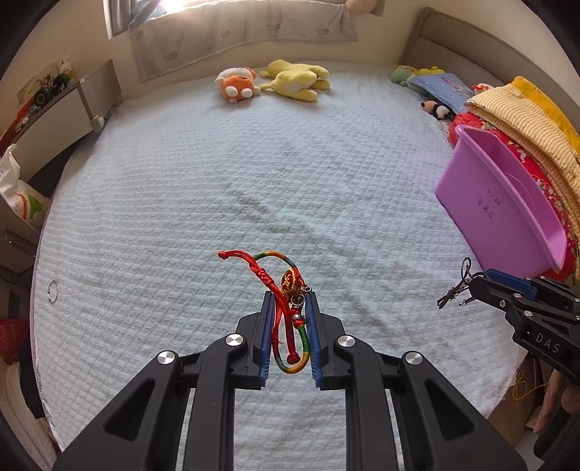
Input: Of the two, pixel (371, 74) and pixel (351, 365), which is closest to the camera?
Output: pixel (351, 365)
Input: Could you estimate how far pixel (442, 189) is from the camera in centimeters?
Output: 42.3
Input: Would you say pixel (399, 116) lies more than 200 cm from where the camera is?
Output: No
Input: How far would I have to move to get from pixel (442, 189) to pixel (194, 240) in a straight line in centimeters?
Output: 53.7
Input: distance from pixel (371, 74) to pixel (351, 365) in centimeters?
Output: 135.3
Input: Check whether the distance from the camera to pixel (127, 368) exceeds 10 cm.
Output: Yes
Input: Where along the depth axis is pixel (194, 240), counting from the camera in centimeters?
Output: 35.1
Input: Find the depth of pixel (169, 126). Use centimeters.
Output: 53.4
